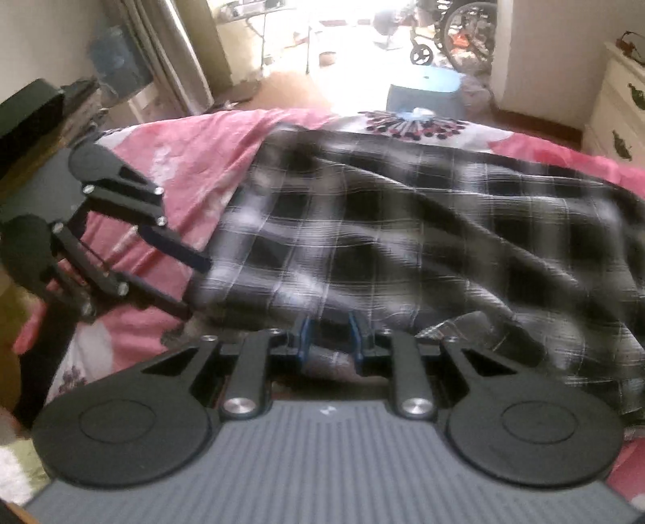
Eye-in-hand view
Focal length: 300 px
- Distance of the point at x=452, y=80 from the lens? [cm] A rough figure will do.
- 86 cm
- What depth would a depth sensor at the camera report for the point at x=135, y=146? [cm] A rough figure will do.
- 38 cm
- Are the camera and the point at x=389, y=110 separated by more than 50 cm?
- yes
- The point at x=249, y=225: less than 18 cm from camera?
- no
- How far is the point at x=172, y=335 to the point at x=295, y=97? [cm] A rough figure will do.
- 158 cm
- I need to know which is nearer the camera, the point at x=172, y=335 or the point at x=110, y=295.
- the point at x=110, y=295
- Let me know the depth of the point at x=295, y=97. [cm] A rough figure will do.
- 149 cm
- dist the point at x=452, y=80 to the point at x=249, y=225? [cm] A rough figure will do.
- 99 cm
